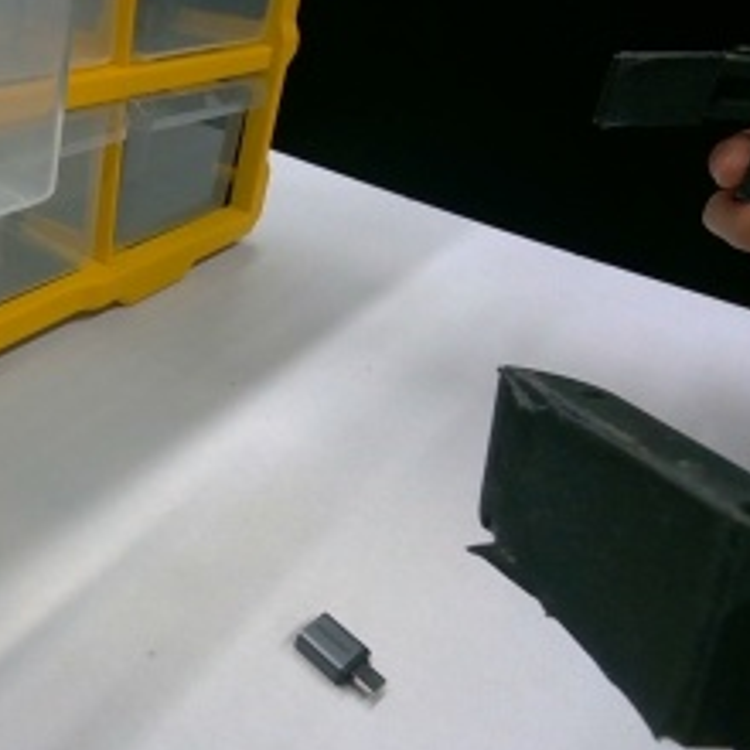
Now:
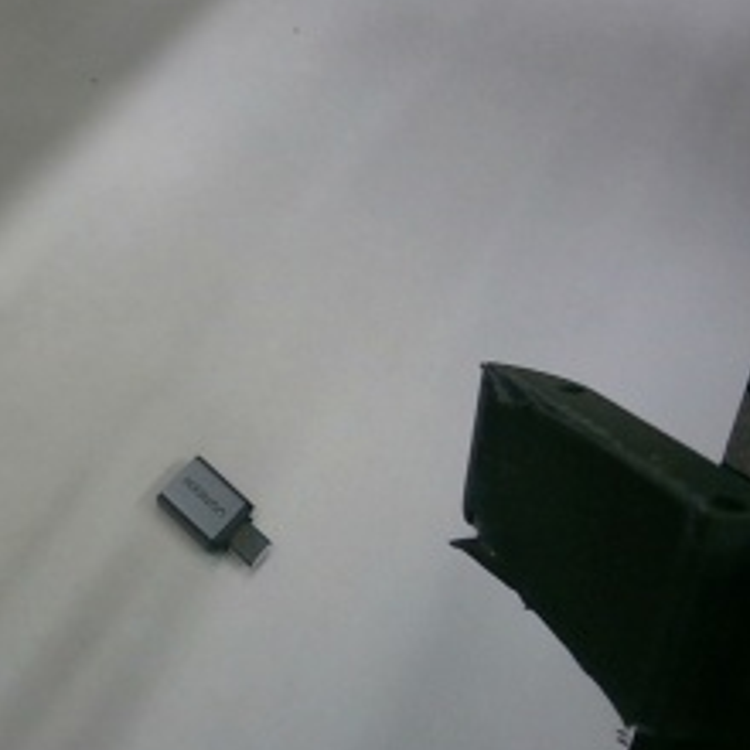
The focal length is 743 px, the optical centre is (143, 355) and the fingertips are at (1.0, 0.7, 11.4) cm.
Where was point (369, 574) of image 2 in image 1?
[467, 717]
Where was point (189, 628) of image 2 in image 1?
[326, 739]
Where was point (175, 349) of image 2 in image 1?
[301, 546]
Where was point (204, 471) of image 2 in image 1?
[330, 624]
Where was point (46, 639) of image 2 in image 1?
[214, 732]
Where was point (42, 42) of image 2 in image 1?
[195, 359]
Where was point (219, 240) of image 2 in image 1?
[327, 485]
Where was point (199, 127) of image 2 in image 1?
[306, 418]
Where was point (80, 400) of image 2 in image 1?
[232, 571]
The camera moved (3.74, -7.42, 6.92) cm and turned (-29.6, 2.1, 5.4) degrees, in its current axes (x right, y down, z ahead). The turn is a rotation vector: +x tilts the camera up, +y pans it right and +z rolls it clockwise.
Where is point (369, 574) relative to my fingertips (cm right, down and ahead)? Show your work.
In image 1: (467, 717)
Lens distortion: small
With the camera's turn undone = (467, 717) rotated by (29.6, -2.1, -5.4) degrees = (419, 280)
Disparity in y = 280 - 574 = -294 px
Pixels from centre = 280 - 355 = -75 px
Depth = (focal length · move down - pixels from centre · move ahead) / disparity = (743 · (-7.42) - (-75) · 6.92) / (-294) = (-5513.06 - (-519)) / (-294) = -4994.06 / (-294) = 17.0 cm
Right of the camera = (x - centre x) · depth / focal length = (369 - 143) · 17.0 / 743 = 5.2 cm
Down from the camera = (y - centre y) · depth / focal length = (574 - 355) · 17.0 / 743 = 5.0 cm
Offset = (right, down, depth) - fingertips = (5.2, 5.0, 17.0) - (1.0, 0.7, 11.4) = (4.2, 4.3, 5.6) cm
Would the fingertips close on that exact spot? no
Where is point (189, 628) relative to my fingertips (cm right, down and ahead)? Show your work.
In image 1: (326, 739)
Lens distortion: small
With the camera's turn undone = (326, 739) rotated by (29.6, -2.1, -5.4) degrees = (293, 310)
Disparity in y = 310 - 628 = -318 px
Pixels from centre = 310 - 355 = -45 px
Depth = (focal length · move down - pixels from centre · move ahead) / disparity = (743 · (-7.42) - (-45) · 6.92) / (-318) = (-5513.06 - (-311.4)) / (-318) = -5201.66 / (-318) = 16.4 cm
Right of the camera = (x - centre x) · depth / focal length = (189 - 143) · 16.4 / 743 = 1.0 cm
Down from the camera = (y - centre y) · depth / focal length = (628 - 355) · 16.4 / 743 = 6.0 cm
Offset = (right, down, depth) - fingertips = (1.0, 6.0, 16.4) - (1.0, 0.7, 11.4) = (0.0, 5.3, 5.0) cm
Would the fingertips close on that exact spot? no
